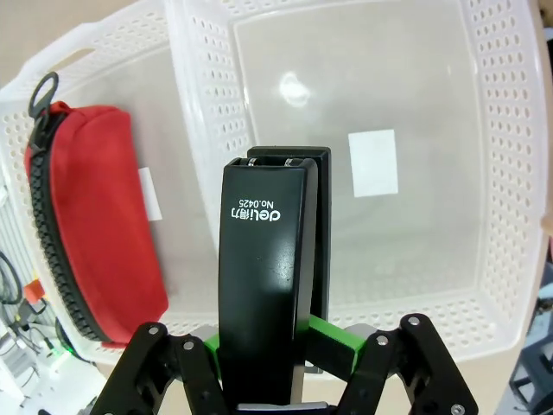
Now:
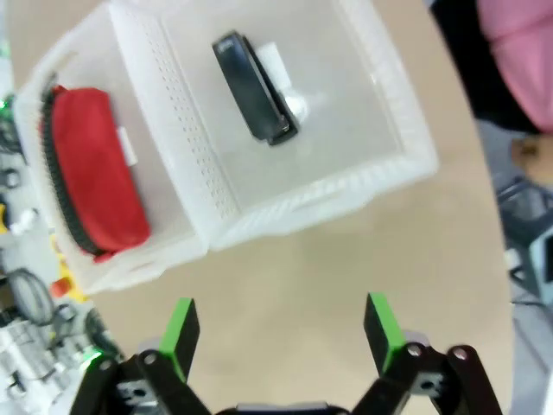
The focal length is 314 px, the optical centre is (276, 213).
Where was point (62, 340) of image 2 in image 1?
[28, 324]
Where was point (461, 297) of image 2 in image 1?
hidden
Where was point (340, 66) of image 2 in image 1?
[456, 188]
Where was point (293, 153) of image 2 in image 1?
[369, 268]
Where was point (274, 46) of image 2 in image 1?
[390, 134]
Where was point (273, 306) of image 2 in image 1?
hidden
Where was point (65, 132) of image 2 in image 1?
[69, 186]
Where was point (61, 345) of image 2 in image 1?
[27, 328]
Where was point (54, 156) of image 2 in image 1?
[54, 227]
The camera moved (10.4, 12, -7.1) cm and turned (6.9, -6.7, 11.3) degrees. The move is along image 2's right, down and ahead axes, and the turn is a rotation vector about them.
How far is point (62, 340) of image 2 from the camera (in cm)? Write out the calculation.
In image 1: (28, 324)
Lens distortion: too large to triangulate
Estimated depth ≈ 68.8 cm
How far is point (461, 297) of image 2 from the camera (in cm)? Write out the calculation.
In image 1: hidden, so can't triangulate
Estimated depth ≈ 31.6 cm
